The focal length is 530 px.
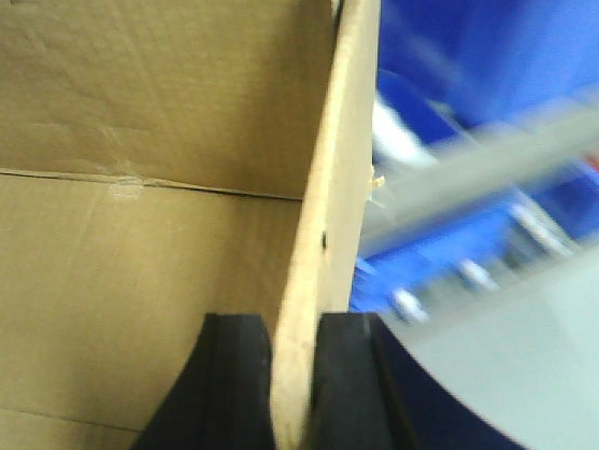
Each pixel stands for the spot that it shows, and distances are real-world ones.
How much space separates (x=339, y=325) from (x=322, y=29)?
0.488 feet

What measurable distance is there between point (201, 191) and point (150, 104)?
0.275ft

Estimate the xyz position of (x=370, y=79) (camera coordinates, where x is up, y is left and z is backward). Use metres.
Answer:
(0.065, -0.032, -0.235)

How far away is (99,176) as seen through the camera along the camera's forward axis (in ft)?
1.201

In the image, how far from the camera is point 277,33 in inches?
8.82

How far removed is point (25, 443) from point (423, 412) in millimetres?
276

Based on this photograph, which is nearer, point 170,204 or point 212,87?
point 212,87

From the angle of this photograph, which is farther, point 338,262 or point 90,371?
point 90,371

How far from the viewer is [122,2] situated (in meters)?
0.225

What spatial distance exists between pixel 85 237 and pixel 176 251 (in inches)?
2.48

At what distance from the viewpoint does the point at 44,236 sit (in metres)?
0.338

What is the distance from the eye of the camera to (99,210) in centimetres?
35.3

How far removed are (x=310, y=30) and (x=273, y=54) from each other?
0.025 m

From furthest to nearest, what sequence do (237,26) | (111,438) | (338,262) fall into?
(111,438), (237,26), (338,262)

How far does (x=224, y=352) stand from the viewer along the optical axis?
3.73 inches

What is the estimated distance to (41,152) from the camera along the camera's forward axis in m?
0.343

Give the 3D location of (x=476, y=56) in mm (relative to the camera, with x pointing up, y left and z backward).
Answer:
(150, -157, -473)

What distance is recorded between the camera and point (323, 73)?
23.6 cm

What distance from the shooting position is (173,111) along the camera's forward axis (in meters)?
0.285

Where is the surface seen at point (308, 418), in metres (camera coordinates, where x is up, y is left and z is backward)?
(-0.031, -0.001, -0.086)

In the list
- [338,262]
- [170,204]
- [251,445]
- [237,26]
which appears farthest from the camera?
[170,204]

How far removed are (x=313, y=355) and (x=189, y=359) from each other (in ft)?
0.071
